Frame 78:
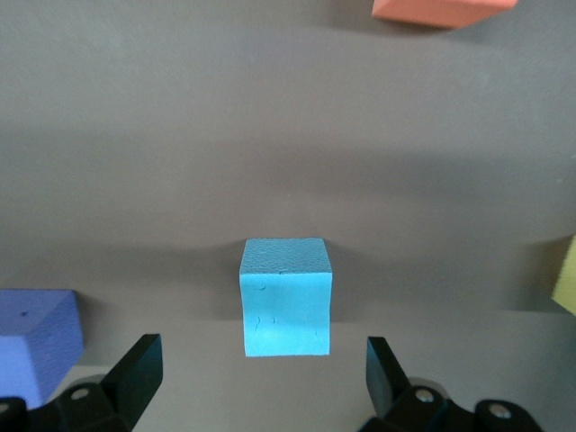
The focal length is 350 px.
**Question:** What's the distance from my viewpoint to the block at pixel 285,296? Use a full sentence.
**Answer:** The distance from the camera to the block at pixel 285,296 is 0.220 m.

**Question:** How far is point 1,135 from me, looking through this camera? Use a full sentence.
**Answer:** Point 1,135 appears at a camera distance of 0.236 m.

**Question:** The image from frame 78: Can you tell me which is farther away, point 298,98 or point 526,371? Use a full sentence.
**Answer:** Comparing point 526,371 and point 298,98, the more distant object is point 526,371.

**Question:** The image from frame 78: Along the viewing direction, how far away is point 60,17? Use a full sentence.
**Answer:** The depth of point 60,17 is 0.215 m.

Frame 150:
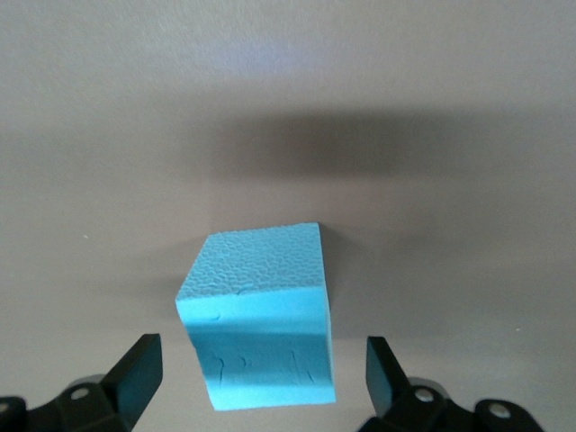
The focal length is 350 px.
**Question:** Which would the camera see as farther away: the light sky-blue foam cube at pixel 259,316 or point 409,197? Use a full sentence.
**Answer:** Out of the light sky-blue foam cube at pixel 259,316 and point 409,197, the one further from the camera is point 409,197.

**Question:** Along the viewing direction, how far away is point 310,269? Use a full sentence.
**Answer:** The estimated depth of point 310,269 from the camera is 0.146 m.

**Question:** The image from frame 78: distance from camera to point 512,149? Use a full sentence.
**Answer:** From the lens, point 512,149 is about 0.252 m away.

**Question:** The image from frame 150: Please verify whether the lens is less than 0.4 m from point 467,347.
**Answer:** Yes.

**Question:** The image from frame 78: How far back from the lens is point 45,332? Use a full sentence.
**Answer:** Seen from the camera, point 45,332 lies at a depth of 0.245 m.

